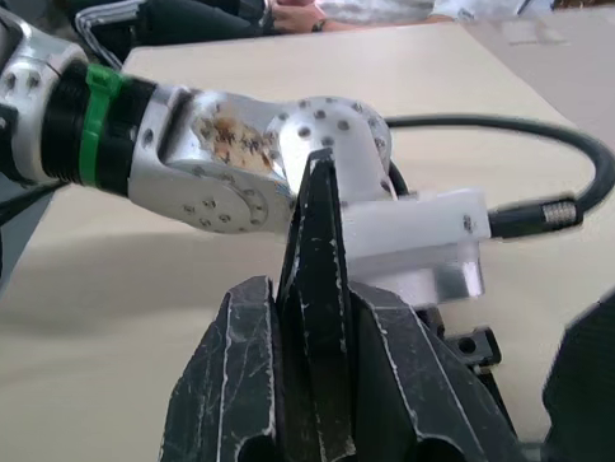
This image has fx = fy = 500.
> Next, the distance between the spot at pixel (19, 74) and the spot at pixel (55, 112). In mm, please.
~20 millimetres
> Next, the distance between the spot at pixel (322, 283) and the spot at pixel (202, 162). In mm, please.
~143 millimetres
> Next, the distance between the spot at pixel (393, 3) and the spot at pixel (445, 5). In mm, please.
~157 millimetres
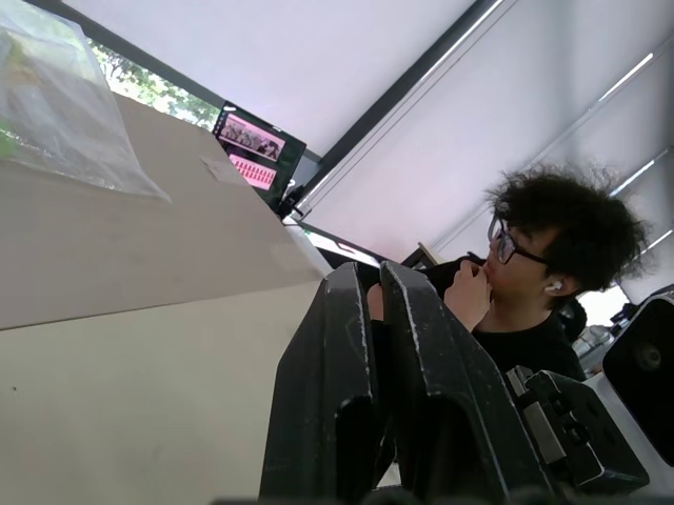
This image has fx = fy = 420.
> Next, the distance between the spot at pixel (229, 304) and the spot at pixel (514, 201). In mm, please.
~529 millimetres
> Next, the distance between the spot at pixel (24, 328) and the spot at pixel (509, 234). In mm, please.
~694 millimetres
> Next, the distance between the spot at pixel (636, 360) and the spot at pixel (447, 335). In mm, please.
~120 millimetres
